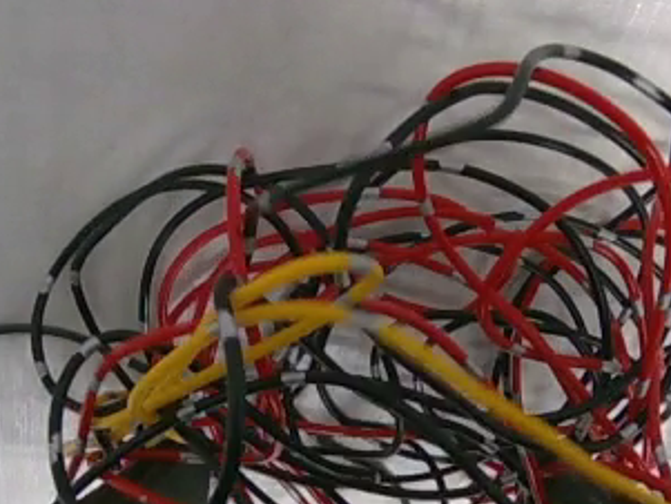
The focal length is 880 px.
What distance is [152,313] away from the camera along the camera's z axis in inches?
5.17

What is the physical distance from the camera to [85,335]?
13.0 centimetres

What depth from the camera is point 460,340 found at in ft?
0.46

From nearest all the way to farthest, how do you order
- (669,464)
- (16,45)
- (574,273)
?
(16,45) < (574,273) < (669,464)

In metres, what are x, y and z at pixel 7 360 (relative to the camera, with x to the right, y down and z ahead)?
(-0.050, 0.017, 0.130)

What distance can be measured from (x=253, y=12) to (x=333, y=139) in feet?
0.07

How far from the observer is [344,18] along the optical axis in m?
0.11

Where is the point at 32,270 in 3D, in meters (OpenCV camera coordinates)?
(-0.043, 0.003, 0.123)

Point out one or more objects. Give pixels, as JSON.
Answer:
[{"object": "cables", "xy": [473, 326]}]

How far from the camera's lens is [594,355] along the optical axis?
0.14m

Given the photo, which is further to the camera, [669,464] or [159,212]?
[669,464]

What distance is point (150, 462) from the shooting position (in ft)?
0.39

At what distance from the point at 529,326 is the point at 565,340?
0.02 m

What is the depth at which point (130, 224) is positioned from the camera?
0.400 feet

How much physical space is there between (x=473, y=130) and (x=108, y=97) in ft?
0.16

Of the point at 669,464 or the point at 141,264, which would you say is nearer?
the point at 141,264

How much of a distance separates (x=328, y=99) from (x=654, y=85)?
46 millimetres

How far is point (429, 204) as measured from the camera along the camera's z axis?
122 mm
